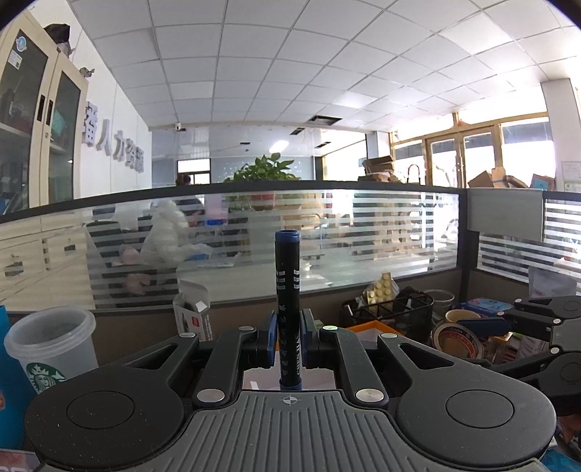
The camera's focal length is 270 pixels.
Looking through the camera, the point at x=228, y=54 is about 2.144 m away.
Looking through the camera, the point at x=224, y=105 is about 3.631 m away.
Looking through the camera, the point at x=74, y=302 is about 0.399 m away.
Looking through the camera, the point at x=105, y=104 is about 1.928 m away.
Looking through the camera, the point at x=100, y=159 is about 2.019 m away.
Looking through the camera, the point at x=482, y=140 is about 3.189 m away.
